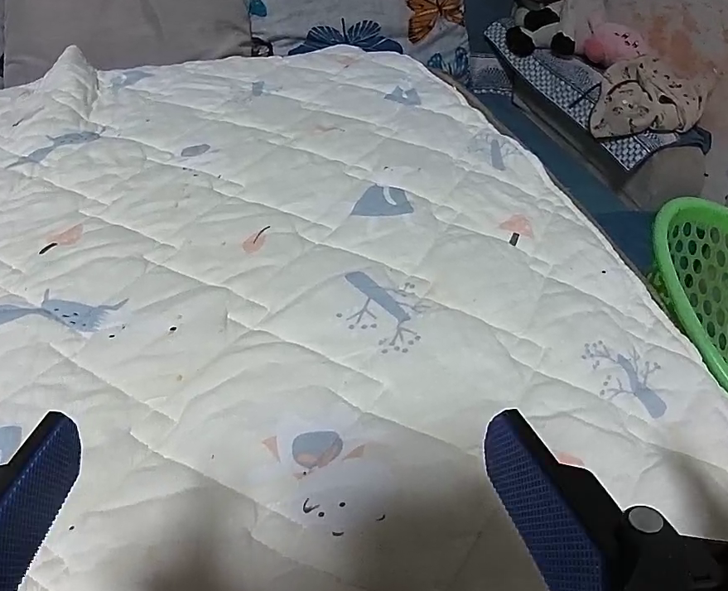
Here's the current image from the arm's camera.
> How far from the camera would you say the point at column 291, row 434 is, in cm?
The point at column 291, row 434 sits about 21.5 cm away.
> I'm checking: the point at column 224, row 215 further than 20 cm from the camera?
yes
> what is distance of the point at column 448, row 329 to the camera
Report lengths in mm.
The depth is 272 mm.
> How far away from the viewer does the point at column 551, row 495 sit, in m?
Roughly 0.085 m from the viewpoint.
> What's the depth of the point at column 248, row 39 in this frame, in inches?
About 39.8 in from the camera.
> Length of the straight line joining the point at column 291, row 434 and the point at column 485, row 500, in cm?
Roughly 9.0 cm in a straight line.
